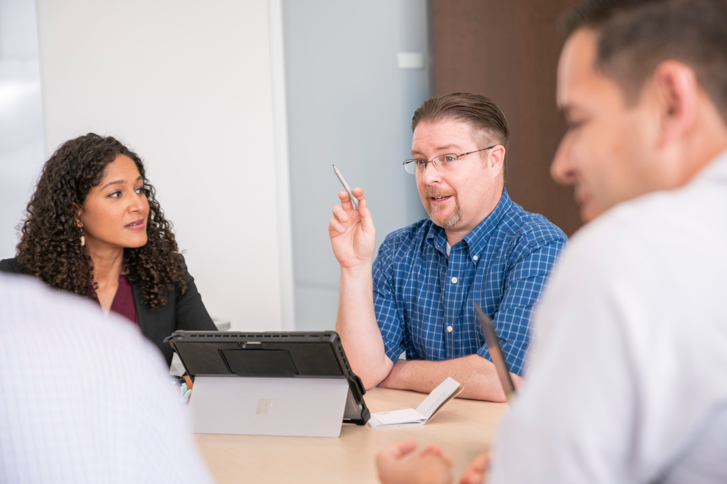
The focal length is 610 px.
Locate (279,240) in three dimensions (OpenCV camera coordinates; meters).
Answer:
(-0.44, -0.01, 3.17)

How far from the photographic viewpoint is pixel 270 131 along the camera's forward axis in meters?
3.12

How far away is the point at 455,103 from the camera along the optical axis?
2.05 metres

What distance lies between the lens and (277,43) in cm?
309

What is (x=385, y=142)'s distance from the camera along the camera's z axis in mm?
3279

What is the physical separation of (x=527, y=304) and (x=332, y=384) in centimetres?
66

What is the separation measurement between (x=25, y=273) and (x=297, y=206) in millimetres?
1374

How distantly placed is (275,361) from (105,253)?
4.03 feet

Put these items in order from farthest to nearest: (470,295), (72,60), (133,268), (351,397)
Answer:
(72,60) → (133,268) → (470,295) → (351,397)

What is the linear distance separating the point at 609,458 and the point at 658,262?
164mm

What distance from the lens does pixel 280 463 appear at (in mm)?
1171

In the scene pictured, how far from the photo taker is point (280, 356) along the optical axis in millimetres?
1323

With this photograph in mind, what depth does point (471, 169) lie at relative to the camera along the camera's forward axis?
204cm

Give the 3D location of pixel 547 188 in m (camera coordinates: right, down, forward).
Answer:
(1.00, -0.29, 3.32)

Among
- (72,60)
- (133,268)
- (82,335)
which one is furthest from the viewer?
(72,60)

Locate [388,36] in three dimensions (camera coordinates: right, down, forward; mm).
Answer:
(133, -1091, 3238)

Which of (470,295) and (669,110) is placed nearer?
(669,110)

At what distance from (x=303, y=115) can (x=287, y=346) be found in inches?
82.5

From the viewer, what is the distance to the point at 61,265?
216 cm

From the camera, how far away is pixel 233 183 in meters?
3.09

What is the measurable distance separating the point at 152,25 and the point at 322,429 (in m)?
2.35
